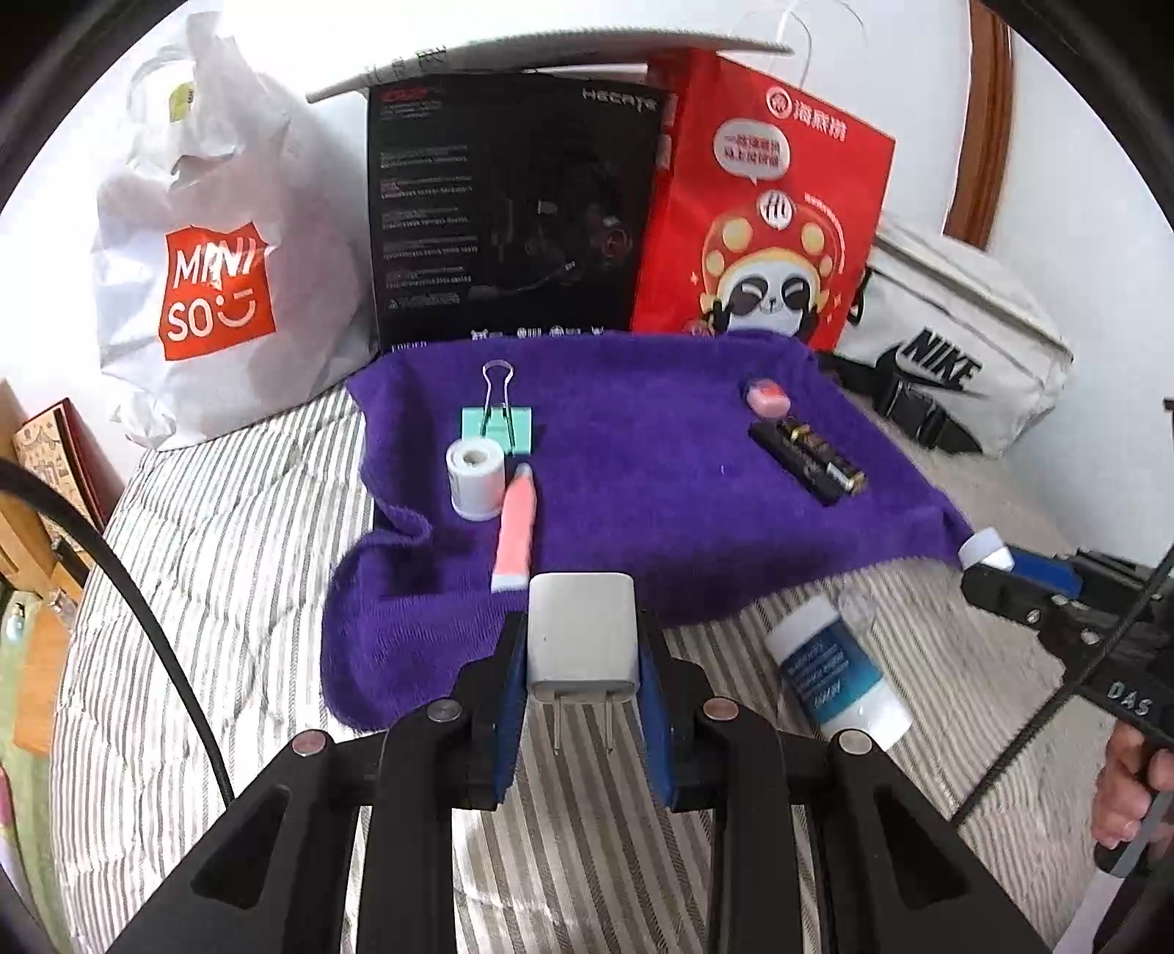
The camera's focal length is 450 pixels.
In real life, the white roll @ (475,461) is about 4.1 cm long.
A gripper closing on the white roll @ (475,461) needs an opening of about 2.7 cm.
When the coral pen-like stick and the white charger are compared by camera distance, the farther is the coral pen-like stick.
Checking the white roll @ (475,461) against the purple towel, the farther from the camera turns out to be the purple towel.
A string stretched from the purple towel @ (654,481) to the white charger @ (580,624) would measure 16.5 cm.
